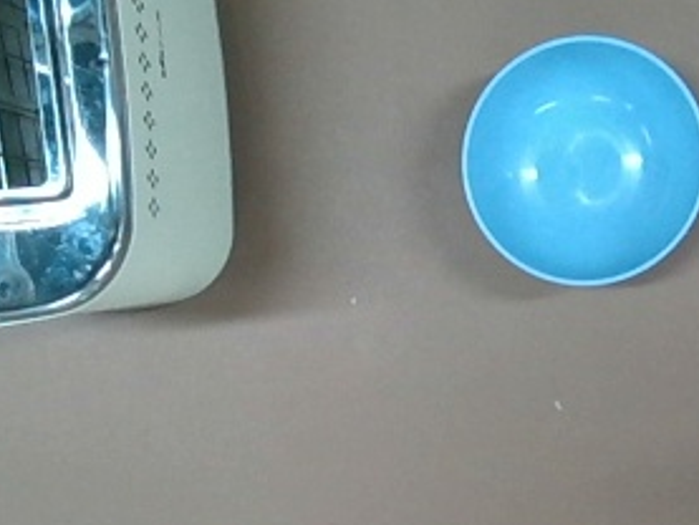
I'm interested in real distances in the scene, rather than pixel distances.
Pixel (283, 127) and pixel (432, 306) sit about 14 cm from each other.
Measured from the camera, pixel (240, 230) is 62 cm away.
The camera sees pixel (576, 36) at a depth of 58 cm.
